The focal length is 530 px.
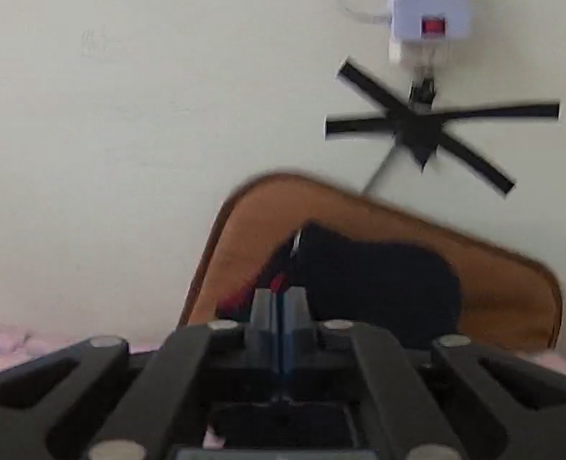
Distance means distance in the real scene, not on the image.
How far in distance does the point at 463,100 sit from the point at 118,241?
36.9cm

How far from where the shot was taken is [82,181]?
519 millimetres

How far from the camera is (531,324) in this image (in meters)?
0.515

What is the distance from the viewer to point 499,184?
1.601ft

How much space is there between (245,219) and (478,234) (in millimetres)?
230

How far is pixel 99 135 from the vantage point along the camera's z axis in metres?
0.501

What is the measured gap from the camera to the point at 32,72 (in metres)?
0.481

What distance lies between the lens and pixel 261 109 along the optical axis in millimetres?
479

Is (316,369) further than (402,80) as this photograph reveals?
No

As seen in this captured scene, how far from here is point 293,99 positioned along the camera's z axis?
0.474 m

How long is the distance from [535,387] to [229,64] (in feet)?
1.431

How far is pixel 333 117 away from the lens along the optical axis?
1.565 ft

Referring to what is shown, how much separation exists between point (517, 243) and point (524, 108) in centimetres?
13.7

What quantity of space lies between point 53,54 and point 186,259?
9.71 inches

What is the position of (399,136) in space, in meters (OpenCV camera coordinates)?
(0.107, -0.085, 0.479)

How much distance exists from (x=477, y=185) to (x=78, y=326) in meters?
0.457

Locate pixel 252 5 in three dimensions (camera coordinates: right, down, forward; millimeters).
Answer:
(-27, -198, 445)

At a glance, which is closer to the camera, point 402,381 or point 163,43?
point 402,381

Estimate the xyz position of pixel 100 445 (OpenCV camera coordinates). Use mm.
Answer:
(-22, 27, 60)

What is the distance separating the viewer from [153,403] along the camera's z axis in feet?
0.232

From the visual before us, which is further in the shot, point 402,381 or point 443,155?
point 443,155
